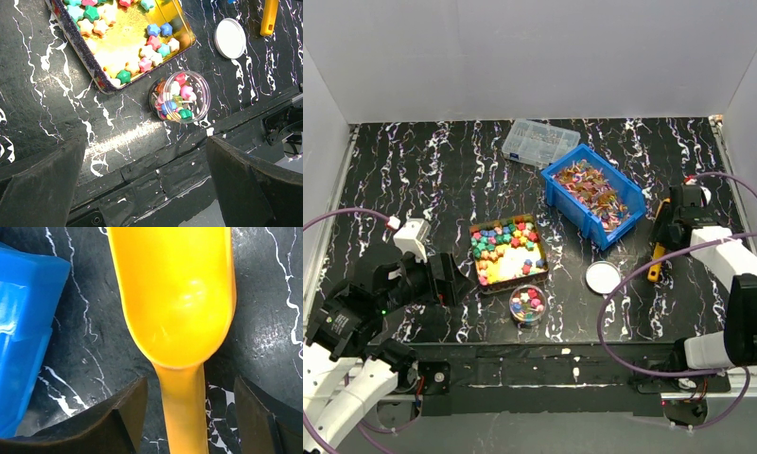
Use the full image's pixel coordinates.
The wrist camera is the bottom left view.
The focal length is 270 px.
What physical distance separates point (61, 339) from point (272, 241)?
0.503ft

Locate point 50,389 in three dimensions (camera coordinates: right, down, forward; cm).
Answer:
(-7.4, 3.7, 21.1)

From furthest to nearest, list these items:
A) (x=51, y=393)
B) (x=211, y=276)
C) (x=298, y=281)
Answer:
1. (x=51, y=393)
2. (x=298, y=281)
3. (x=211, y=276)

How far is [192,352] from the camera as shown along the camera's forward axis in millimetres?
131

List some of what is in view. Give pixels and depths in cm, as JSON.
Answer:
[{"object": "yellow scoop", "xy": [175, 289], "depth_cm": 13.3}]

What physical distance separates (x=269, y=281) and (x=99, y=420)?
12.9cm

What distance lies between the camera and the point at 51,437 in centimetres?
7.3

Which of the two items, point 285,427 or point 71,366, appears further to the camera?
point 71,366

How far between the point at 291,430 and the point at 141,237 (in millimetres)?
100

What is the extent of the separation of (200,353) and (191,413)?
4.1 centimetres

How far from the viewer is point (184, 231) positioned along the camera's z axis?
120 mm

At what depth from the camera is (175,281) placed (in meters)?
0.132

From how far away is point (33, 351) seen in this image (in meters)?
0.168

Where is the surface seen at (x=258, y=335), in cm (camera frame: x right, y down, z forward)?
(6.9, -0.4, 16.7)

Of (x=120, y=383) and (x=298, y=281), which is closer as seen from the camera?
(x=298, y=281)

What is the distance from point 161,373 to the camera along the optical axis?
0.139 meters

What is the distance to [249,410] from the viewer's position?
0.347 feet

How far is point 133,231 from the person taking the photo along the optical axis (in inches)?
4.83
